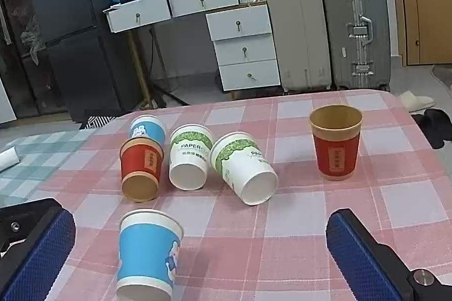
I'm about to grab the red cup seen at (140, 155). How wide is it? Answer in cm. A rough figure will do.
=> 6 cm
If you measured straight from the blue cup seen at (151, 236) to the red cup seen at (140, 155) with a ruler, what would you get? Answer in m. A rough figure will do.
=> 0.18 m
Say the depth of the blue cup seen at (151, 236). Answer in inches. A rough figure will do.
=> 11 in
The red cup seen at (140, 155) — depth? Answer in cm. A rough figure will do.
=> 45 cm
